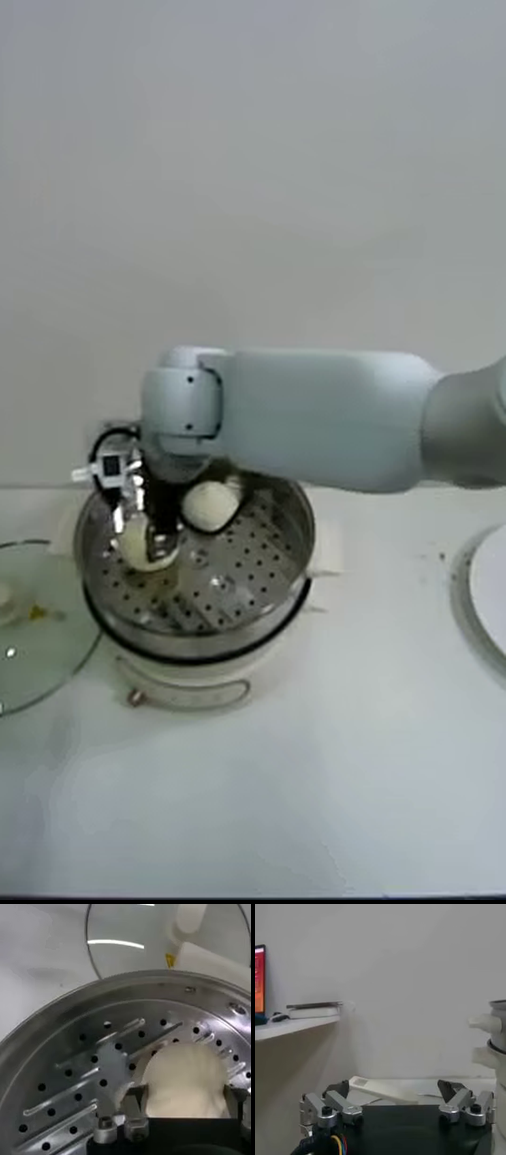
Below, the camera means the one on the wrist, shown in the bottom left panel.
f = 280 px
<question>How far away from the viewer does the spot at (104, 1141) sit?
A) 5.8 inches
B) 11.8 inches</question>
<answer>A</answer>
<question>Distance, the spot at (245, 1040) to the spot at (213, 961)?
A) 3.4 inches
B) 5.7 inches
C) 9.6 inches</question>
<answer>C</answer>
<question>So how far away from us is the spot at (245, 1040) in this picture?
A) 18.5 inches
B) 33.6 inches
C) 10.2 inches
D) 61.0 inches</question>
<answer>C</answer>
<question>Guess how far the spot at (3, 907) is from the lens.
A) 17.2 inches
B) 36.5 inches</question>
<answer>A</answer>
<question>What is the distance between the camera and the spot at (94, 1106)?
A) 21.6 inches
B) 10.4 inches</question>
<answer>B</answer>
